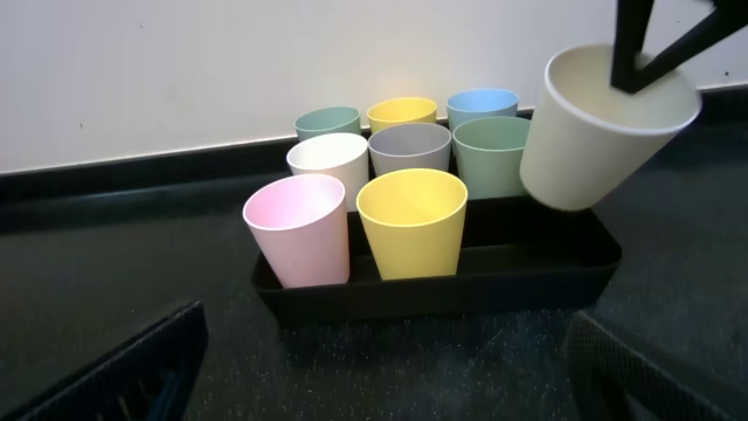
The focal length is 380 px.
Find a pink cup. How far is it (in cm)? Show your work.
Location: (295, 209)
Edges: (291, 176), (301, 287)
Size in pixels = √((301 − 291)² + (287 − 176)²) = 111 px
Actual size ≈ 8.4 cm
Depth = focal length × actual size / size in pixels = 380 × 8.4 / 111 = 28.8 cm
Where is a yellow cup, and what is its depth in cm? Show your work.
Location: (411, 200)
Edges: (409, 168), (417, 276)
Size in pixels = √((417 − 409)² + (276 − 168)²) = 108 px
Actual size ≈ 8.0 cm
Depth = focal length × actual size / size in pixels = 380 × 8.0 / 108 = 28.1 cm
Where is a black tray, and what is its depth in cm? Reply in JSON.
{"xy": [539, 253], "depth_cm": 31.8}
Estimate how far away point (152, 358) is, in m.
0.08
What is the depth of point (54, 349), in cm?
30.9
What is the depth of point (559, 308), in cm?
27.0
